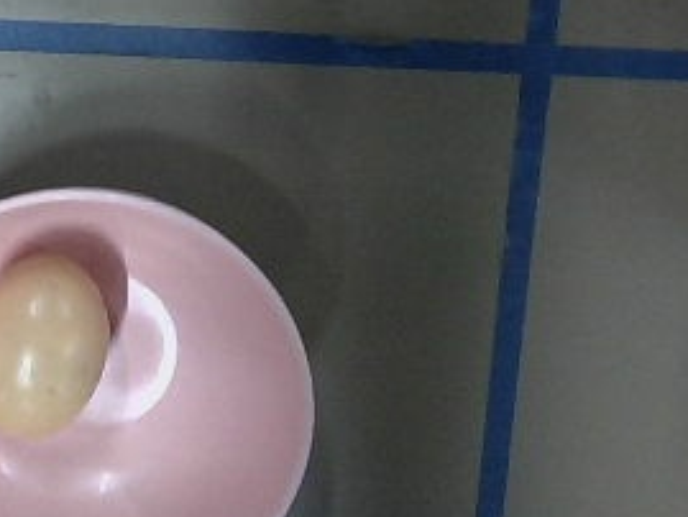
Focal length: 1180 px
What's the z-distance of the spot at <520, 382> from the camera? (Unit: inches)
16.3 inches
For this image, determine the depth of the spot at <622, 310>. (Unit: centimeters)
41.1 centimeters
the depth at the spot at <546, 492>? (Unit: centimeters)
42.8 centimeters
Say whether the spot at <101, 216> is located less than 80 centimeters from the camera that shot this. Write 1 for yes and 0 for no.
1
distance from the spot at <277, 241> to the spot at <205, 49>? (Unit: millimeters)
68 millimeters
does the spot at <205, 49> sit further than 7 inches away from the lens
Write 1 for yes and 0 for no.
1
